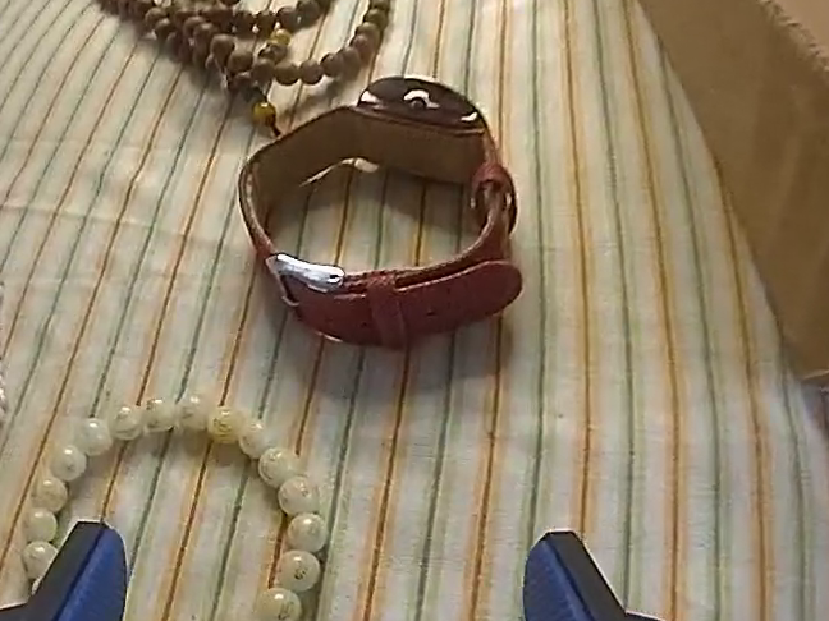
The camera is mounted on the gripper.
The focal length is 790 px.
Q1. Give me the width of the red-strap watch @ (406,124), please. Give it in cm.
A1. about 5.3 cm

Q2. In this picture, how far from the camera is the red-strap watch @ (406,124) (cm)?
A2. about 17.2 cm

